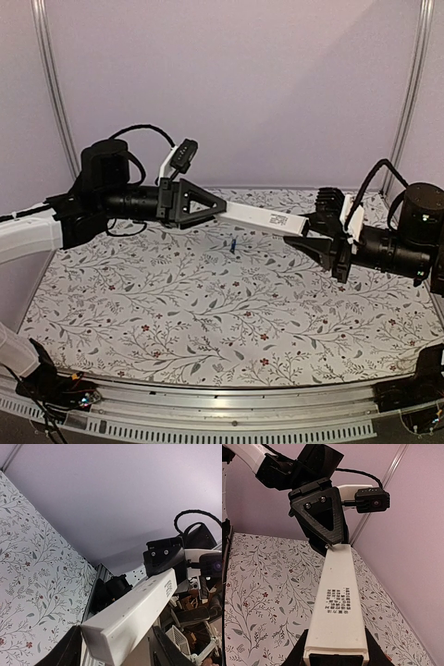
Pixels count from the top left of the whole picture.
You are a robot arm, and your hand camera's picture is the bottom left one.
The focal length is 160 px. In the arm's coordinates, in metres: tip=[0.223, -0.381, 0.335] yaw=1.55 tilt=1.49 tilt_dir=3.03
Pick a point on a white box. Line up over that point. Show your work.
White box: at (139, 606)
Where the gripper would land: (115, 634)
Error right in the picture: about 0.009 m
Error up in the picture: about 0.021 m
Picture right, in the arm's axes = (cos(yaw), sin(yaw)) = (cos(1.55), sin(1.55)) = (0.021, 1.000)
Picture up, in the arm's axes = (-sin(yaw), cos(yaw)) = (-1.000, 0.021)
Move = error right * picture right + error up * picture up = 0.009 * (0.021, 1.000) + 0.021 * (-1.000, 0.021) = (-0.021, 0.009) m
Goal = tip + move = (0.223, -0.381) + (-0.021, 0.009) = (0.202, -0.372) m
Distance to move = sqrt((-0.021)^2 + 0.009^2) = 0.023 m
Lined up before the move (within 0.02 m)? 0.023 >= 0.02, so no
